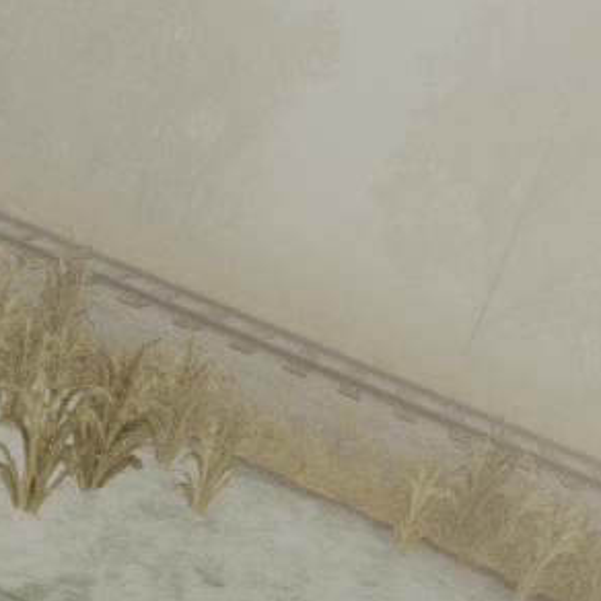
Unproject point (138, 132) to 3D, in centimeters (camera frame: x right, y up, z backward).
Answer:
(-512, 519, -2254)

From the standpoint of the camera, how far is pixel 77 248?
13351 millimetres

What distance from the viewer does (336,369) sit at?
36.7 ft

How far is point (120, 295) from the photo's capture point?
38.1 feet

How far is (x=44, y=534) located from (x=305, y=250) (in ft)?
105

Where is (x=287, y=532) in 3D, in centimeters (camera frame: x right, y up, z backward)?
(-15, -271, -736)

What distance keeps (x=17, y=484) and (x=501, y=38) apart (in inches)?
1184

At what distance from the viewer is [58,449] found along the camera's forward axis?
576 cm

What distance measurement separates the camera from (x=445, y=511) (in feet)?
28.1

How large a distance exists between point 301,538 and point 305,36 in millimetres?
21050

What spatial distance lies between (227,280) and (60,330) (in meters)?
9.88

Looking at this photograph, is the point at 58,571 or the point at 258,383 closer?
the point at 58,571

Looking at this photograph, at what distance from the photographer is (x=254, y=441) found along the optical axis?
29.3 ft

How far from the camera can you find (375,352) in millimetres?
14136

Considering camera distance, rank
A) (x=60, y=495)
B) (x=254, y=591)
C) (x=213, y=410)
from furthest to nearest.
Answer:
(x=213, y=410) > (x=60, y=495) > (x=254, y=591)

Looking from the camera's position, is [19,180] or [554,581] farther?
[19,180]

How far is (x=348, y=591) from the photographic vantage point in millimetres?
6608

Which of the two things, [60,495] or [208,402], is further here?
[208,402]

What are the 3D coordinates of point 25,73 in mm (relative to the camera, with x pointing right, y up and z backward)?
(-9465, 7659, -24910)

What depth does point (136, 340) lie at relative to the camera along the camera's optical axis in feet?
32.9

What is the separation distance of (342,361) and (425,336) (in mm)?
9224

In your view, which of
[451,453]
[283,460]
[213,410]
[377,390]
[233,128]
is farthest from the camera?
[233,128]
